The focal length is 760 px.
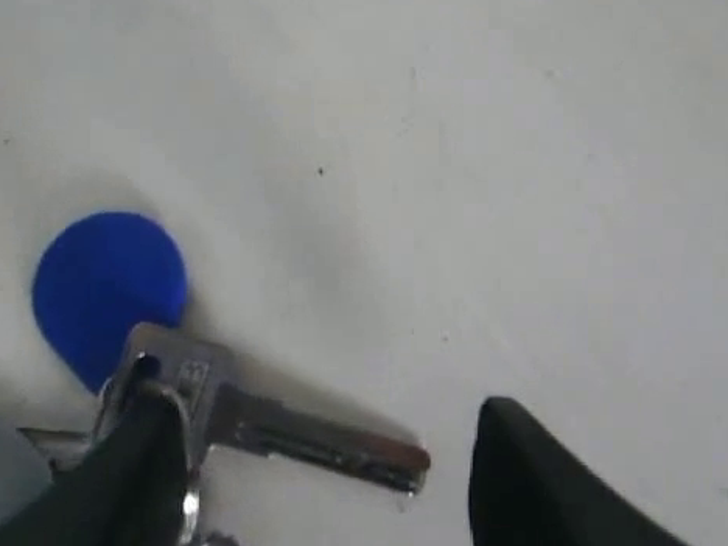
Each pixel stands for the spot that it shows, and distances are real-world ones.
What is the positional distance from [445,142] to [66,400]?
93 millimetres

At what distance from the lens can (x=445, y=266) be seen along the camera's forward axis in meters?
0.156

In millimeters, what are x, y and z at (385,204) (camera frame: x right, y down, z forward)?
(4, -14, 159)

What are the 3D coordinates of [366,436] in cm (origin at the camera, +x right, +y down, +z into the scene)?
(0.0, 3.1, 14.7)

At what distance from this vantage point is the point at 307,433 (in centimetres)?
14.6

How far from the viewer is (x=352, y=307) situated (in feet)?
0.505

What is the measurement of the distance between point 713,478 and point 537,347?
3.8 centimetres

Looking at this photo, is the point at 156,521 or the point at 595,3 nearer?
the point at 156,521

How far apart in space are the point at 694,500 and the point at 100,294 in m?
0.118

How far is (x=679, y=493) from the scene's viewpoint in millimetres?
145

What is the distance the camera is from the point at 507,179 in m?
0.160

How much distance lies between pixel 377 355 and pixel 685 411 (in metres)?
0.059

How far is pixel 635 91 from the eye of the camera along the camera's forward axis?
0.164 meters

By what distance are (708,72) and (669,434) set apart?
3.00 inches

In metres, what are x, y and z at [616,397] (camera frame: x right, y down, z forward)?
(0.048, 0.024, 0.149)

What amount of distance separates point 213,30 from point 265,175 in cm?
3.7

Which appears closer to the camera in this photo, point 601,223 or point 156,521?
point 156,521

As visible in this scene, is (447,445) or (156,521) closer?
(156,521)

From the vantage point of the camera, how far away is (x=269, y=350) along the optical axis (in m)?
0.152

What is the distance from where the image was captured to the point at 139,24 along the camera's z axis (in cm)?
16.9

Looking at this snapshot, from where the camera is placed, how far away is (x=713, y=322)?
0.499 feet
